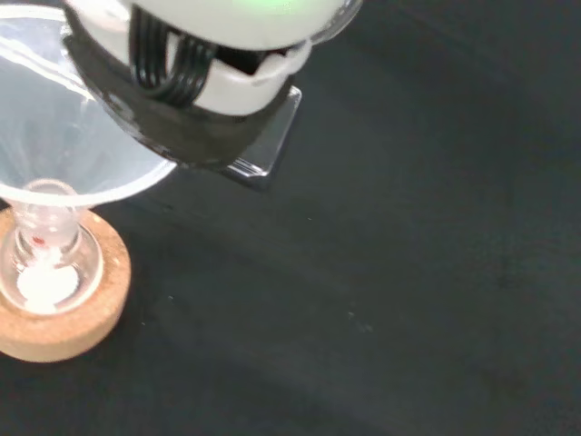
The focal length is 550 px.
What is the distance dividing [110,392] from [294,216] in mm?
167

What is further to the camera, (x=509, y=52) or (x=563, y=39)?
(x=563, y=39)

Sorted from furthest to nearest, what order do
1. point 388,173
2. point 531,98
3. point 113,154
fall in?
point 531,98, point 388,173, point 113,154

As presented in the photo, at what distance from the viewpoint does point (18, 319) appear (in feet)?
0.889

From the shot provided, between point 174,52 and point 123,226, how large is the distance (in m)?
0.250

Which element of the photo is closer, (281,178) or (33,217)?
(33,217)

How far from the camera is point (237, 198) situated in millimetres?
383

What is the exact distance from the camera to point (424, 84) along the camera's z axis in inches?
20.50

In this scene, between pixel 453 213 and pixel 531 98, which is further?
pixel 531 98

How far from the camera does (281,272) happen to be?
0.366 m

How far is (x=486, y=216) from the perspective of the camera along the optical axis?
46.2 cm

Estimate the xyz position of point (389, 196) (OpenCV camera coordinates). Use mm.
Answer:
(76, -17, 434)

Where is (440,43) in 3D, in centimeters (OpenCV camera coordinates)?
(14.9, -17.7, 56.3)

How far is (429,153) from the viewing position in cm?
47.5

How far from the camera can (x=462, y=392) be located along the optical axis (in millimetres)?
369

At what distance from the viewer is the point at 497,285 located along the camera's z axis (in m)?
0.427

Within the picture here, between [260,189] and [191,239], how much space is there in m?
0.067

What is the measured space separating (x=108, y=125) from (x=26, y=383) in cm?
14.7

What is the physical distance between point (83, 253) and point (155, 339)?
6.7cm

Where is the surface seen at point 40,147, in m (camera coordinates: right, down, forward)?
(-0.102, -0.029, 0.227)

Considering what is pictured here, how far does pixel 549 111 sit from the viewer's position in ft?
1.881

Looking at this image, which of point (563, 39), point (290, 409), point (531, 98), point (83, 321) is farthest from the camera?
point (563, 39)

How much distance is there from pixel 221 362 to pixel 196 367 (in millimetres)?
14
